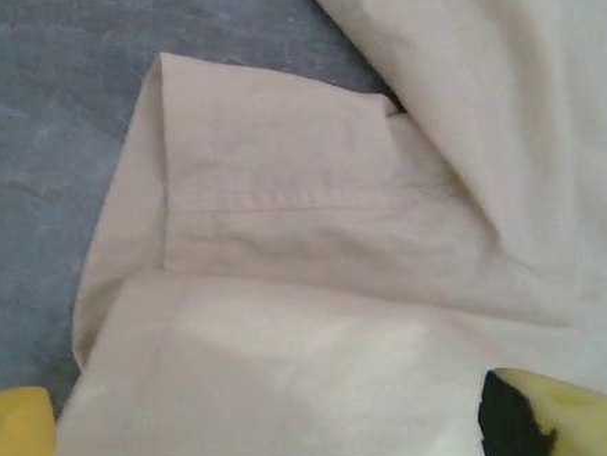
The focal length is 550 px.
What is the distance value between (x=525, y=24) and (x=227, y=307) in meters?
0.24

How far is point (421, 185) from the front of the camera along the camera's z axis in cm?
27.8

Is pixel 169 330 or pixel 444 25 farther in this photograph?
pixel 444 25

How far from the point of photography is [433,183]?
280 mm

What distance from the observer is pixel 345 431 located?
0.22 meters

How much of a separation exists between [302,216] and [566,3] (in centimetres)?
21.7

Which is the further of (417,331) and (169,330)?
(417,331)

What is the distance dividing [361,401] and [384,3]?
196 millimetres

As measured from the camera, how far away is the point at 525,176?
29.9 cm

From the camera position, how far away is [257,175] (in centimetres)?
24.7

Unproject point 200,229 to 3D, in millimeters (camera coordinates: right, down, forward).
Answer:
(-45, 1, 237)

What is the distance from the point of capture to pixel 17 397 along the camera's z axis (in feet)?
0.27

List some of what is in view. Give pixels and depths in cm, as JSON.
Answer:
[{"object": "beige shorts", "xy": [277, 225], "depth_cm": 24.9}]

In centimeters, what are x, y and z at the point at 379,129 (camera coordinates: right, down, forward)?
(3.7, -4.9, 27.4)

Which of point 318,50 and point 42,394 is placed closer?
point 42,394

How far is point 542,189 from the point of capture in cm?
30.2

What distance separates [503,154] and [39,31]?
0.778 feet

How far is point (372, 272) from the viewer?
0.26m
